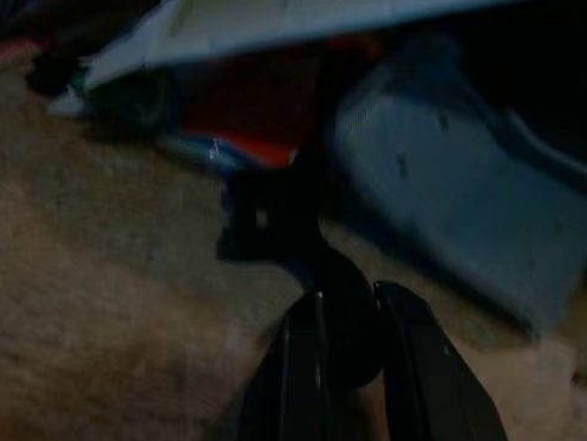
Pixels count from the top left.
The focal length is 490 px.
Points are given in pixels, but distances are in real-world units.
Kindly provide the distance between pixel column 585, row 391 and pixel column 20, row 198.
16.8 cm

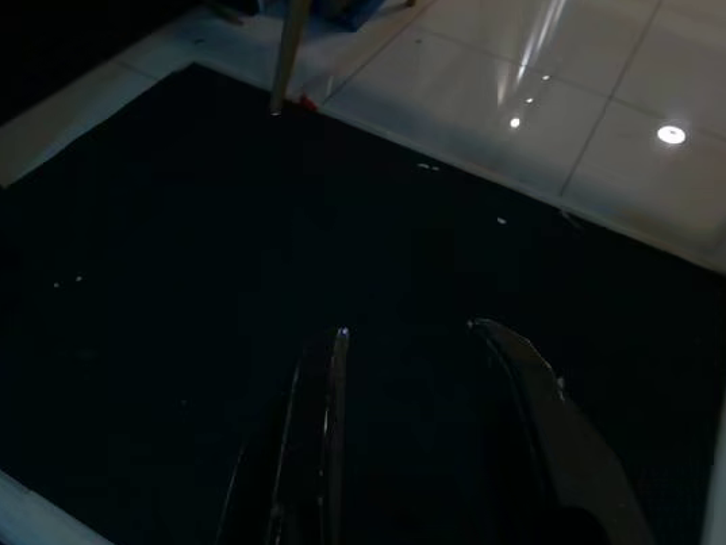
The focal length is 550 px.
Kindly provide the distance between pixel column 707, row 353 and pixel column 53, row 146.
125.8 cm

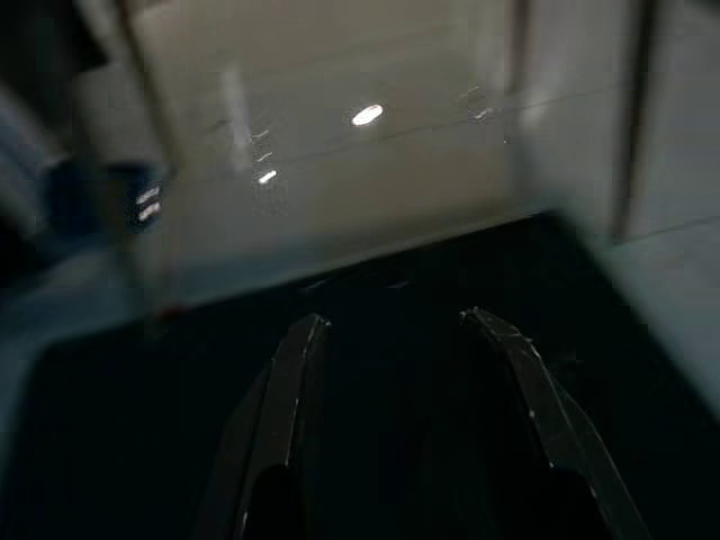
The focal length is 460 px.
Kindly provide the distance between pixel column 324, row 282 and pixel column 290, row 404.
95.1 cm

